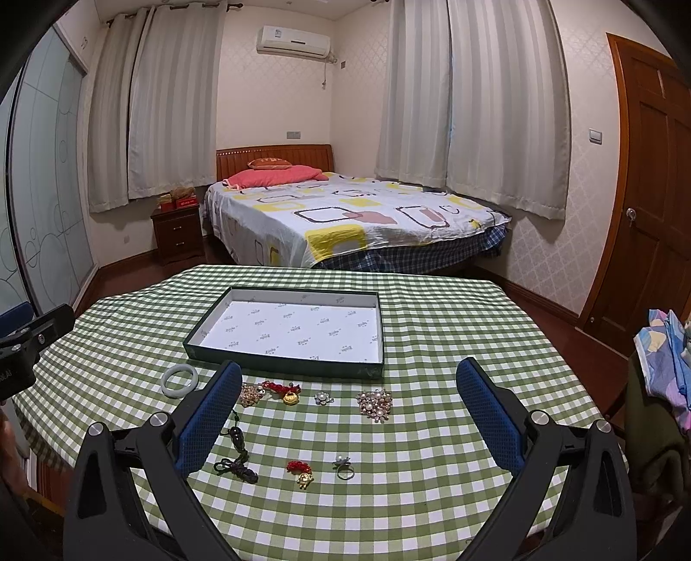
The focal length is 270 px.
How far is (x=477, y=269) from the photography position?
183.4 cm

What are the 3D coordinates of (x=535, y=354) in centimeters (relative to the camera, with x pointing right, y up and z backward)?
(36.2, -12.7, -41.1)

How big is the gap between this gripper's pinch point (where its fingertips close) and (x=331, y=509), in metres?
0.21

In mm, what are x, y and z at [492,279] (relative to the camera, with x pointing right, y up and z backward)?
(1042, 71, -1732)

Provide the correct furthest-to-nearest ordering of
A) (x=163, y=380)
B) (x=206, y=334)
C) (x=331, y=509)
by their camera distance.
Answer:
1. (x=206, y=334)
2. (x=163, y=380)
3. (x=331, y=509)

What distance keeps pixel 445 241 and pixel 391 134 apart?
141.6 cm

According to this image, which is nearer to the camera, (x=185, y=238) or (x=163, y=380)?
(x=163, y=380)

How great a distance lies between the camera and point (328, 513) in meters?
0.20

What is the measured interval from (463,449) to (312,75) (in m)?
3.47

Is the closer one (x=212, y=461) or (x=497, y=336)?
(x=212, y=461)

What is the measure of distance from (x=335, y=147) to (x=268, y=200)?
1940 mm

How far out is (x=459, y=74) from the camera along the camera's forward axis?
1.32m

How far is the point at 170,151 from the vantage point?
178.9cm

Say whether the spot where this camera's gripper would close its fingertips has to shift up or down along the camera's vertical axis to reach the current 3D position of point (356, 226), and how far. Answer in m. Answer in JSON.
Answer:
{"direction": "up", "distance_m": 0.246}

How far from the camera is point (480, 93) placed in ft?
4.21

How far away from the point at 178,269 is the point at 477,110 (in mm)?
2615

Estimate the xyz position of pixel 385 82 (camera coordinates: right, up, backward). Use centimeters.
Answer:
(34.9, 197.6, -195.1)

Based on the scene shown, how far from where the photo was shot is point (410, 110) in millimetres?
1751

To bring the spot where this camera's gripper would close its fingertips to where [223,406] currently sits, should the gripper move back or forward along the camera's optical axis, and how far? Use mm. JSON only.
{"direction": "back", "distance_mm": 40}

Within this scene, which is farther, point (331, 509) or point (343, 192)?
point (343, 192)

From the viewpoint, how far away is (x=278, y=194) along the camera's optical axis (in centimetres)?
158.6

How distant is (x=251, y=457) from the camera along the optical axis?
254mm

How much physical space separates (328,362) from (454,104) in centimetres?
202.4

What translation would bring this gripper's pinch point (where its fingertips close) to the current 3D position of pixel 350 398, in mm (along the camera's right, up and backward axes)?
(1, -116, -218)

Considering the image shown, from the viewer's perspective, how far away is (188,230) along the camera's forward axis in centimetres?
200.7

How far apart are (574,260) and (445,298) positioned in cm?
134.3

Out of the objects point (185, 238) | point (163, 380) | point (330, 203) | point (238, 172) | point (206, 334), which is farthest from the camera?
point (238, 172)
